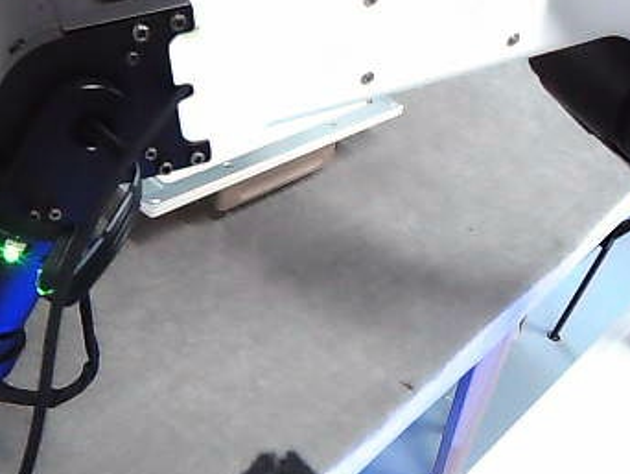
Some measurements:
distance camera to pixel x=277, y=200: 68.0 cm
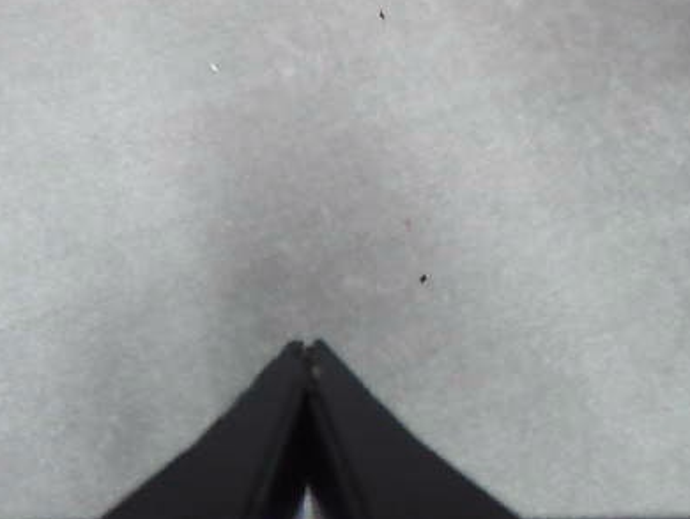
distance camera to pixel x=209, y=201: 34.8 cm
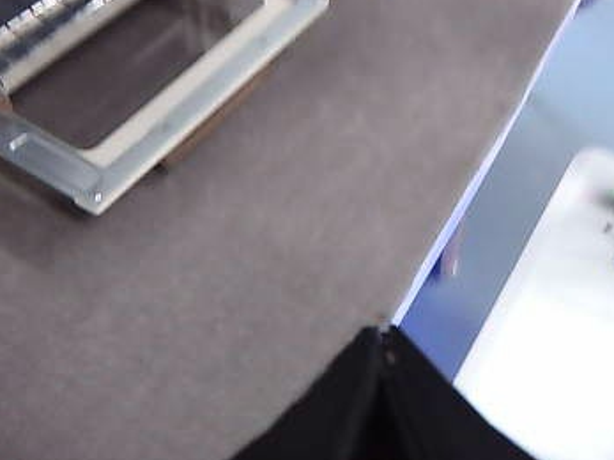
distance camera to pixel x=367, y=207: 62.8 cm
